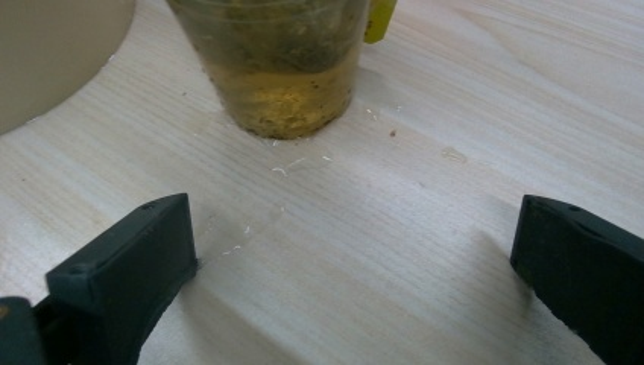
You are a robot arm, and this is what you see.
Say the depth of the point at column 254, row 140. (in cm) It's 12.5 cm away.
